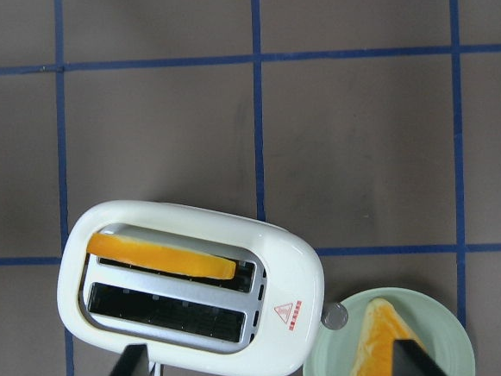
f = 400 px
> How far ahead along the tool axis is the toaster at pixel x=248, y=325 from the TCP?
165 millimeters.
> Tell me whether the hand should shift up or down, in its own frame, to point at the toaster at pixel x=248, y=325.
Down.
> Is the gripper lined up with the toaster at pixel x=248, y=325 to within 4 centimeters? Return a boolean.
False
